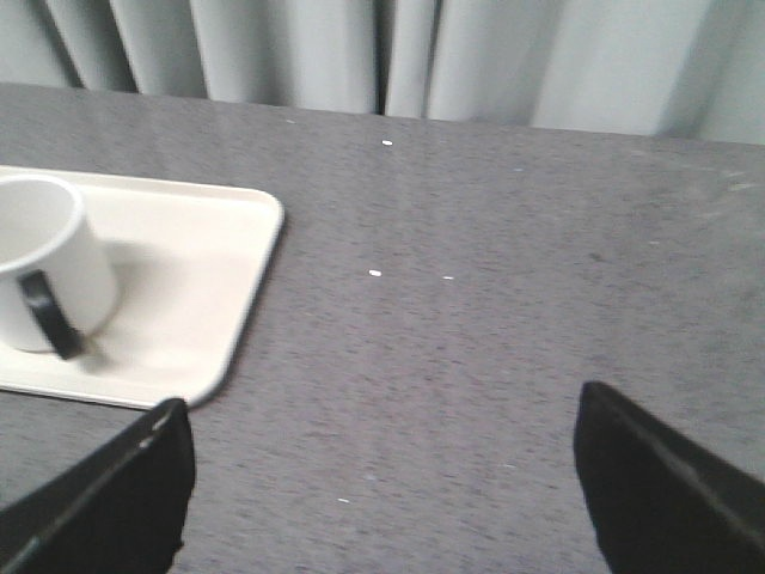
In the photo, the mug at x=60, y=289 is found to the left of the gripper.
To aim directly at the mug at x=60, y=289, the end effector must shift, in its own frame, down.
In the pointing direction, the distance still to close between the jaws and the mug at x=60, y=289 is 25.0 cm.
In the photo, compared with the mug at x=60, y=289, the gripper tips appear lower.
